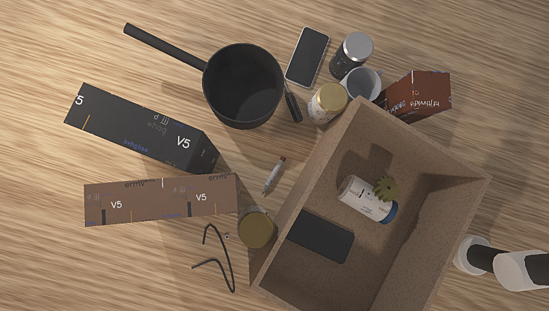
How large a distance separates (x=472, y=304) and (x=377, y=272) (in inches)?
9.77

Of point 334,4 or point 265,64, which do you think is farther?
point 334,4

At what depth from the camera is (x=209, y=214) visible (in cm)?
41.4

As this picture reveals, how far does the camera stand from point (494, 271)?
61.9 centimetres

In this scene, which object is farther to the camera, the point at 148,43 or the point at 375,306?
the point at 375,306

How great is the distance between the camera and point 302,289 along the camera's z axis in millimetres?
700

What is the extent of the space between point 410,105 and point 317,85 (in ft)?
0.810

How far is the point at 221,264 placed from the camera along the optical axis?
690 millimetres

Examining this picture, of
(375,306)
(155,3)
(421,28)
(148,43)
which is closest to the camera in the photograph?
(148,43)

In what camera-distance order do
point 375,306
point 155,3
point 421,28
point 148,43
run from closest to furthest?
1. point 148,43
2. point 375,306
3. point 155,3
4. point 421,28

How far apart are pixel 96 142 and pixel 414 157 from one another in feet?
2.332

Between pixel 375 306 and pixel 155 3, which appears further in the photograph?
pixel 155 3

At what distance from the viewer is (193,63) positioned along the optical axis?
63.3 cm

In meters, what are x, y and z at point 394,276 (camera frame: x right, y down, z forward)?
(0.266, 0.267, 0.685)

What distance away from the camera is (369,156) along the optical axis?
0.746 m

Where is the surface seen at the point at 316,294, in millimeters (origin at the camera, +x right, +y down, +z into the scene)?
(95, 315, 702)

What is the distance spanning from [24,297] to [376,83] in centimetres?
87.5

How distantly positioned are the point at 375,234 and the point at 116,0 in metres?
0.823

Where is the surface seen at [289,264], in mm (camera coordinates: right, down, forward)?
(33, 246, 704)

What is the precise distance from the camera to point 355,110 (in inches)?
22.79

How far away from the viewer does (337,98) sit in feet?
2.061

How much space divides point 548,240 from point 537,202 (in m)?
0.096

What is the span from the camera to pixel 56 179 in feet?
2.223
